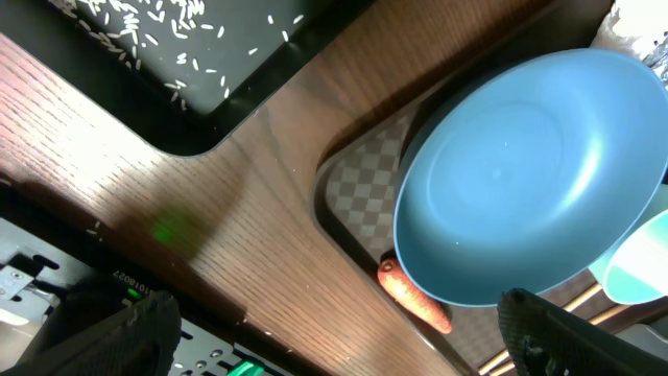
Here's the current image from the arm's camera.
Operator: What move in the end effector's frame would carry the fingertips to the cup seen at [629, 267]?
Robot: 25.9 cm right, 12.0 cm down, 16.4 cm forward
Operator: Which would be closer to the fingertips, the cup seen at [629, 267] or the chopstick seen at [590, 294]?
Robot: the cup
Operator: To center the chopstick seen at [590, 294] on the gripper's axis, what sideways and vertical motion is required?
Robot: 28.7 cm right, 20.1 cm down
